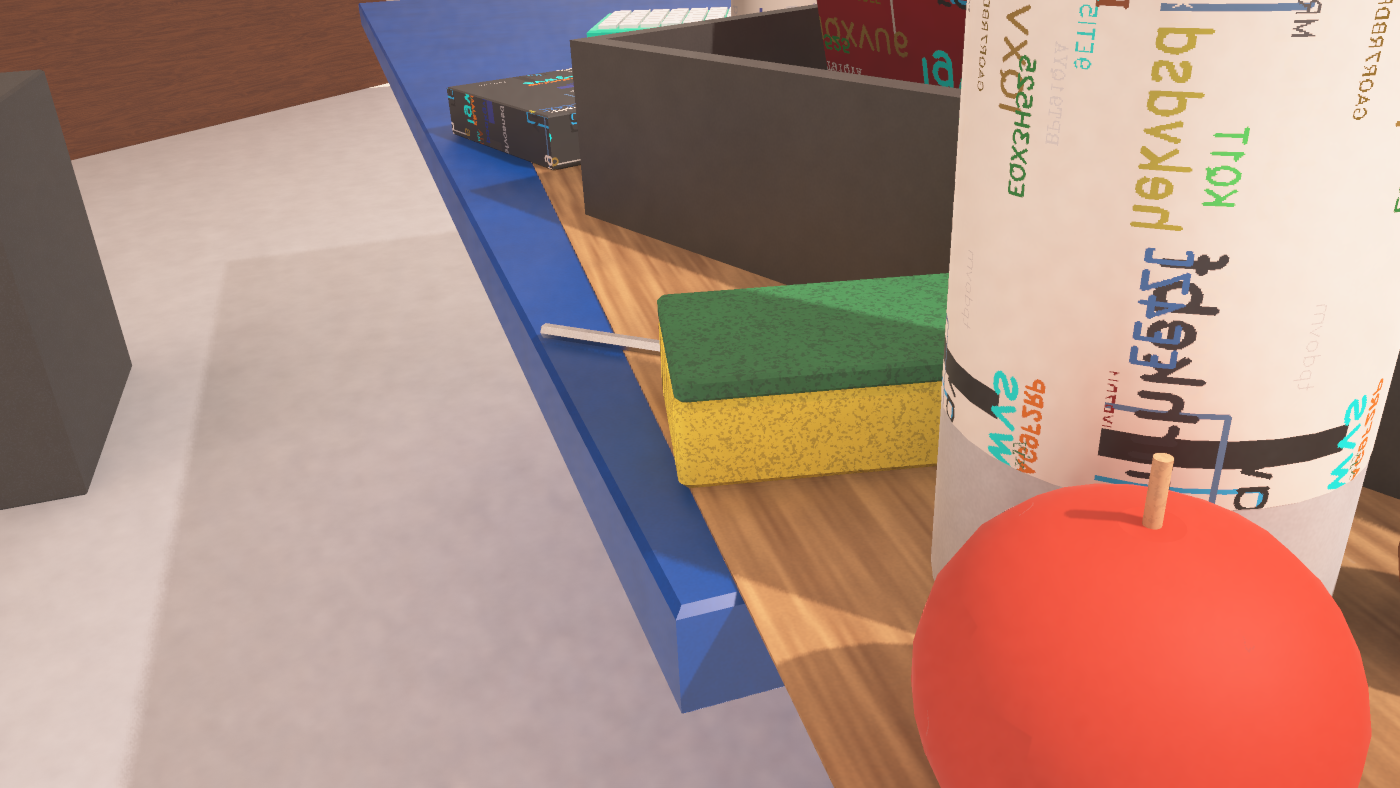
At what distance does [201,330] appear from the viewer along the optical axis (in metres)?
2.09

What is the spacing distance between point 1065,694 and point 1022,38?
95 mm

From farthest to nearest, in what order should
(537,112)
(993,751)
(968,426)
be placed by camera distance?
(537,112) → (968,426) → (993,751)

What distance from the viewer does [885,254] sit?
1.132ft

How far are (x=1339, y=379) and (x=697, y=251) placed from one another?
0.28 m

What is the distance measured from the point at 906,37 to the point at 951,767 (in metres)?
0.35

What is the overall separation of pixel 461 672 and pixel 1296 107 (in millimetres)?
1115

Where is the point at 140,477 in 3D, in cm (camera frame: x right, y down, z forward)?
(-82.0, 12.2, 156.7)

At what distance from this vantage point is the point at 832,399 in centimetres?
25.3

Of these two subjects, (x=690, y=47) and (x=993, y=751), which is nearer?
(x=993, y=751)

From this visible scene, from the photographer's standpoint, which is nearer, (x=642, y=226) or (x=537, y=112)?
(x=642, y=226)

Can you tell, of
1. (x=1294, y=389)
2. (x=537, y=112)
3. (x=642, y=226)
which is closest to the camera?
(x=1294, y=389)

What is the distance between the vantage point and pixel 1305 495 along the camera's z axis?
0.567 feet

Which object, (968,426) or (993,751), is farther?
(968,426)

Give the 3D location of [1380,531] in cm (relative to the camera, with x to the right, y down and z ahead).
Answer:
(14.9, 3.0, 23.4)

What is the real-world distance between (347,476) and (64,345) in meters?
0.45

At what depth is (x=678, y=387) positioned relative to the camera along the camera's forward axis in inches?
9.78

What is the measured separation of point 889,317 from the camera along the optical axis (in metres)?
0.28

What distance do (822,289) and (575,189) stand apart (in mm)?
250

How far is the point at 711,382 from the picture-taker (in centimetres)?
24.8

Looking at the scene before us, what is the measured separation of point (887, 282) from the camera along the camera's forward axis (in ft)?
0.98

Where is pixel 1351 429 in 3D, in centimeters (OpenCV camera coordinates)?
(10.4, 0.6, 17.1)

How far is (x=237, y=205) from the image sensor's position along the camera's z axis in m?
2.91
